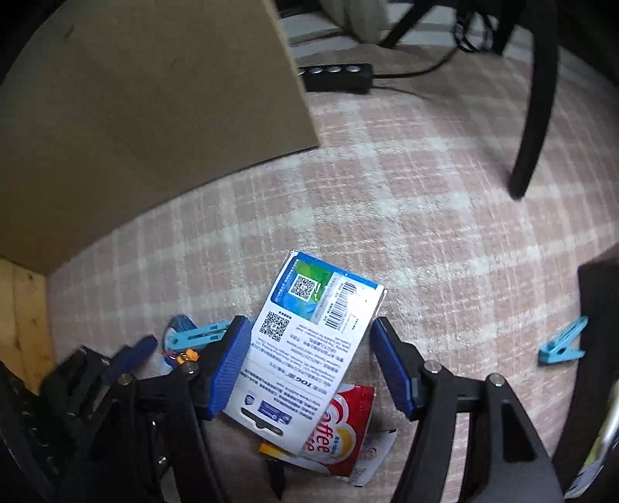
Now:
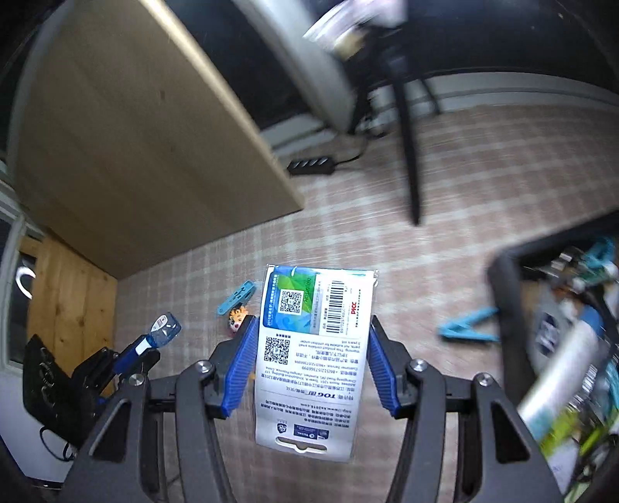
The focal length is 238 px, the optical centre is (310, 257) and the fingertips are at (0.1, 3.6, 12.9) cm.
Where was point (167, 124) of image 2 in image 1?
out of view
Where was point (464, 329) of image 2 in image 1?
[563, 350]
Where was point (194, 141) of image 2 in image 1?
out of view
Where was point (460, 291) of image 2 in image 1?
[561, 300]
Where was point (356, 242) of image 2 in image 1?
[435, 215]
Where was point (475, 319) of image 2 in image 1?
[568, 334]
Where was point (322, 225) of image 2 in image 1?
[365, 177]
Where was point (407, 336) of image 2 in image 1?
[505, 364]
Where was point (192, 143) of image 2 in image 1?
out of view
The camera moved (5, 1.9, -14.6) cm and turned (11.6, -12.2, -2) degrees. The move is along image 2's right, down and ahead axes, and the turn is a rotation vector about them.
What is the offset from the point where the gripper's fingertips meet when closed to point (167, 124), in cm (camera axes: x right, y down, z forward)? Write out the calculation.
In image 1: out of view, so can't triangulate
Estimated depth ≈ 17.9 cm
Right of the camera ≈ -14.4 cm
Down from the camera ≈ -13.5 cm
Offset = (right, down, depth) − fingertips = (-14.4, -13.5, 17.9) − (0.1, 3.6, 12.9) = (-14.5, -17.1, 5.0) cm
Would the fingertips close on that exact spot? no
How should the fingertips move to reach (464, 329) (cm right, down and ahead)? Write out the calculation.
In image 1: (563, 350)
Lens distortion: too large to triangulate
Estimated depth ≈ 17.5 cm
Right of the camera ≈ 13.9 cm
Down from the camera ≈ 6.5 cm
Offset = (right, down, depth) − fingertips = (13.9, 6.5, 17.5) − (0.1, 3.6, 12.9) = (13.8, 2.9, 4.6) cm
Would the fingertips close on that exact spot? no
